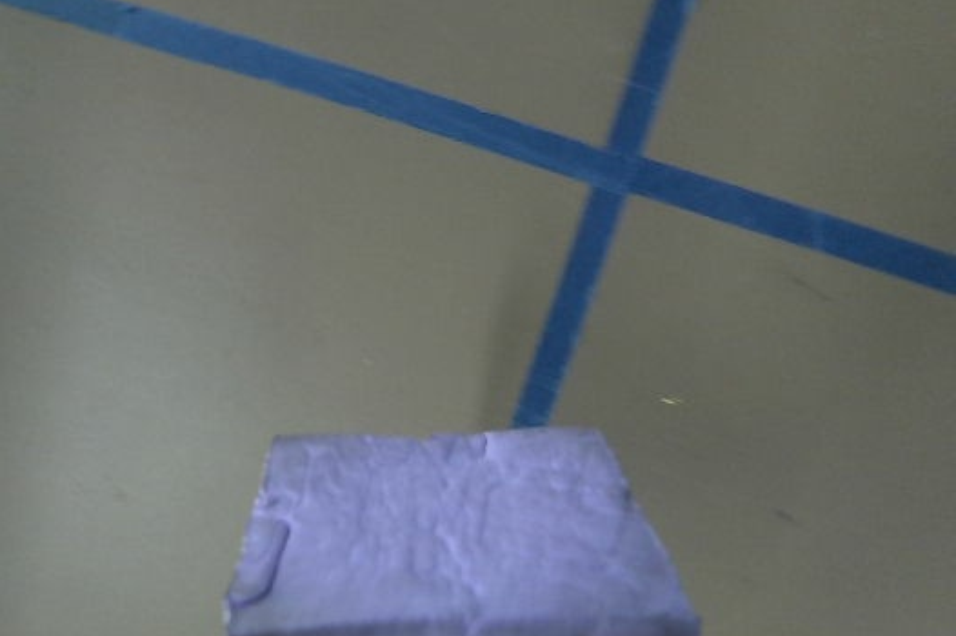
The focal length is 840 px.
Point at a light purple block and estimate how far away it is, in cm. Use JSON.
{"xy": [457, 629], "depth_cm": 11.7}
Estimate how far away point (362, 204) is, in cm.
23.4
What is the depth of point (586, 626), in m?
0.118
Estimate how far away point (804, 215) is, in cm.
22.3
